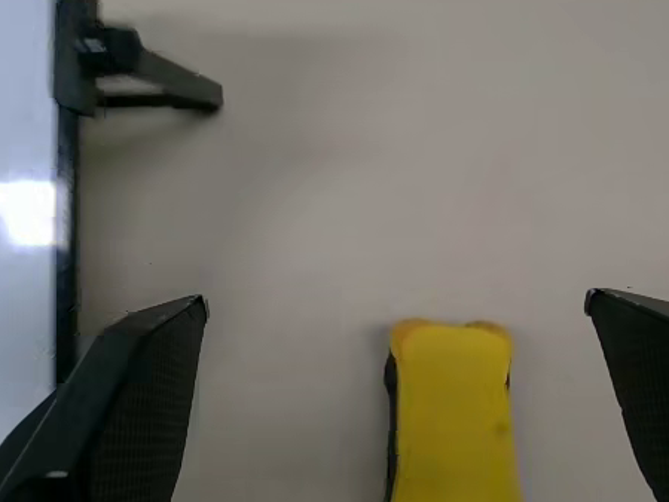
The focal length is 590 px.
Work out whether point (88, 480) or point (644, 348) is the more distant one.
=> Point (644, 348)
From this vantage point, how far off is point (651, 334)? (in inches)
=> 3.2 inches
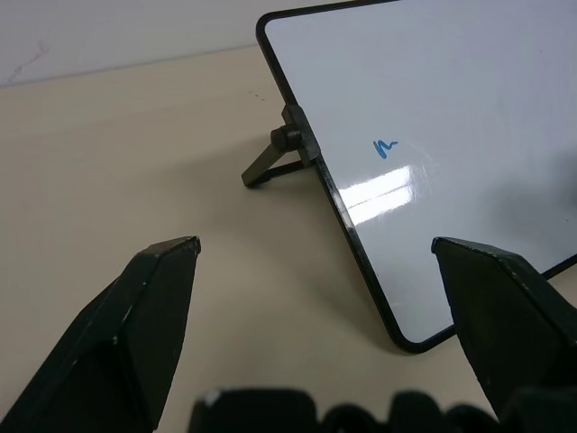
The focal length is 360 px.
Work out whether point (141, 262) or point (436, 91) is the more distant one.
=> Point (436, 91)
From this vantage point, how far off is point (392, 236)? (in inches)
=> 7.2 inches
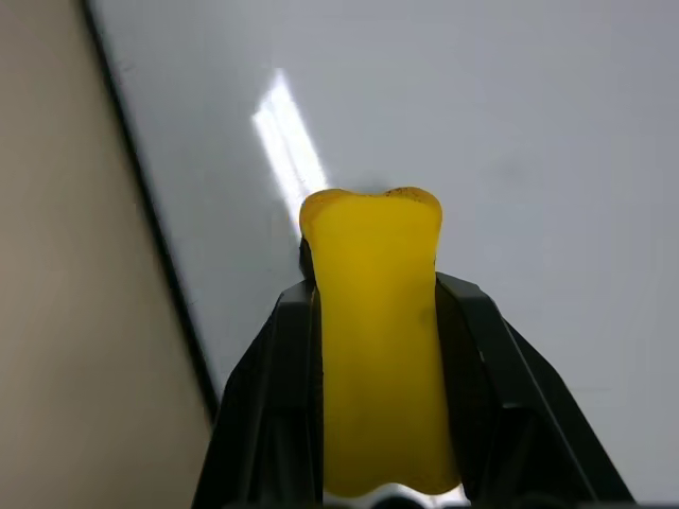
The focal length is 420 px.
From this vantage point, how far off is point (460, 281)? (in inches)
=> 3.6 inches
